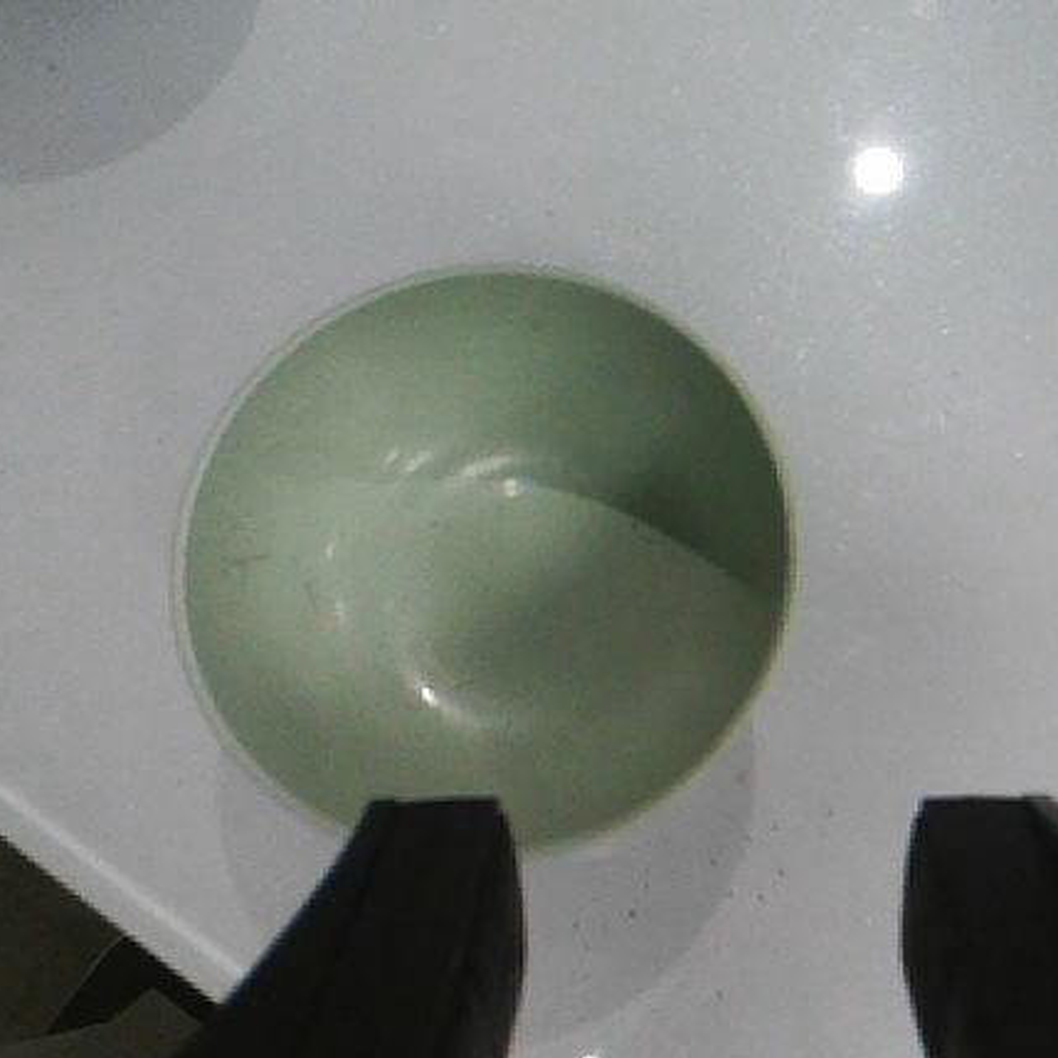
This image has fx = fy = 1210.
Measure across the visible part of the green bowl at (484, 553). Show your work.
Physical size ~ 12.7 cm
Opposite edges: (185, 516), (787, 588)
Apparent size = sqrt((787 - 185)**2 + (588 - 516)**2) = 606 px
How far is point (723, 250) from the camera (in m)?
0.337
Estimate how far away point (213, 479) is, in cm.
26.0
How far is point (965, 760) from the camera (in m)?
0.304
